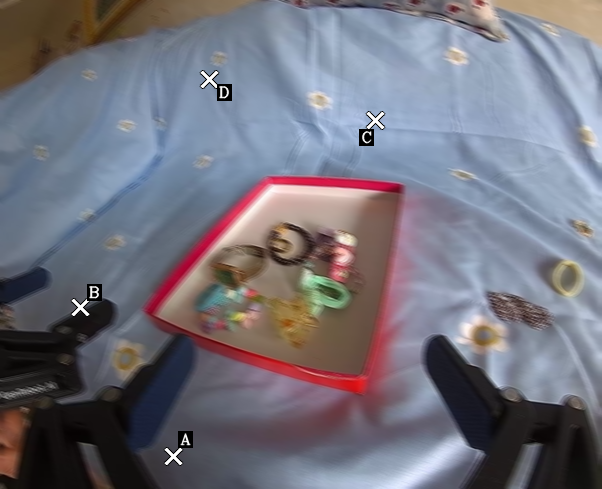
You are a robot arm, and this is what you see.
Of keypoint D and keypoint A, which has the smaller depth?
keypoint A
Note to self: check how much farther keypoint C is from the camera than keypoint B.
about 7.2 inches
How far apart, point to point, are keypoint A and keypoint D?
about 31.0 inches
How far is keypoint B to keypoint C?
about 24.9 inches
